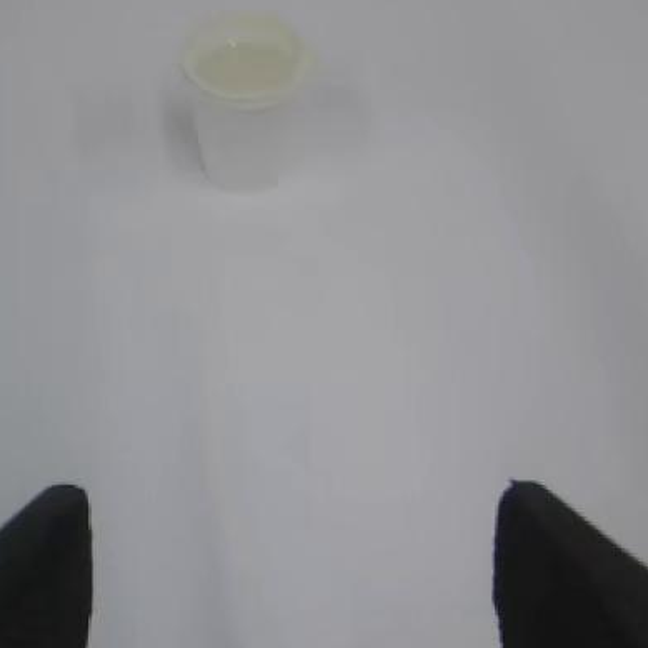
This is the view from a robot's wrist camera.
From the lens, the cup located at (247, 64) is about 45.9 cm away.
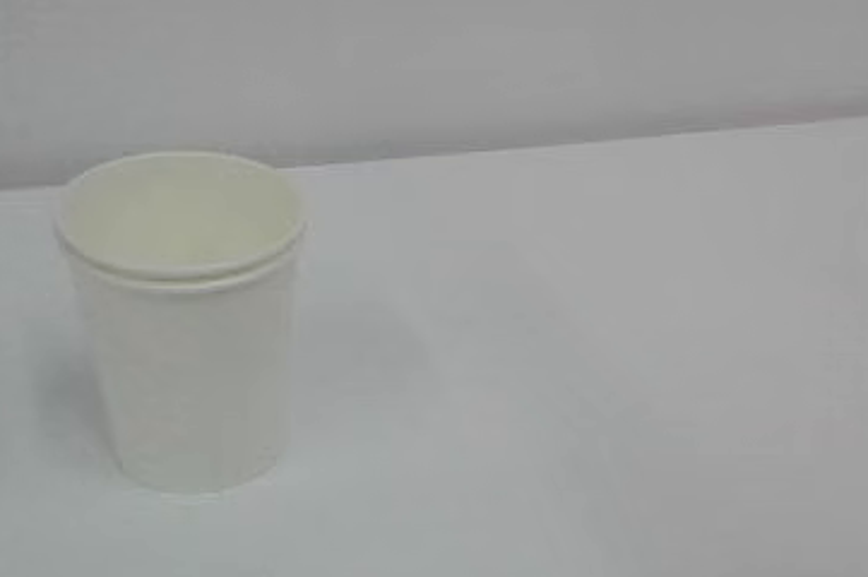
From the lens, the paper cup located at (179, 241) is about 36.6 cm away.
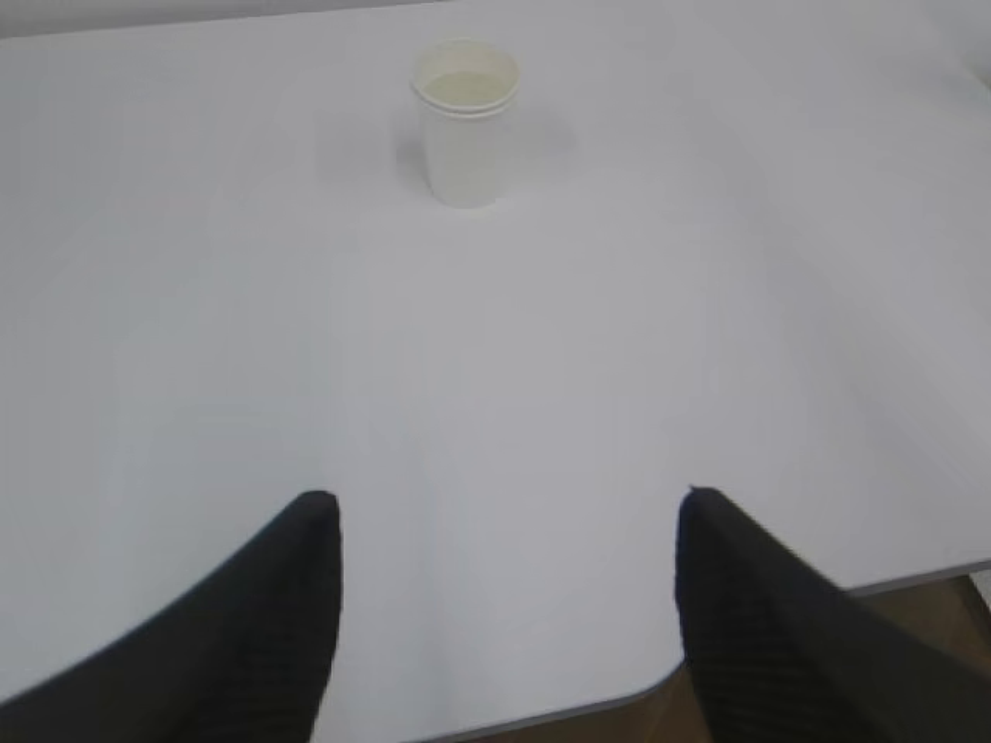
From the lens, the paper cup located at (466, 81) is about 50.4 cm away.
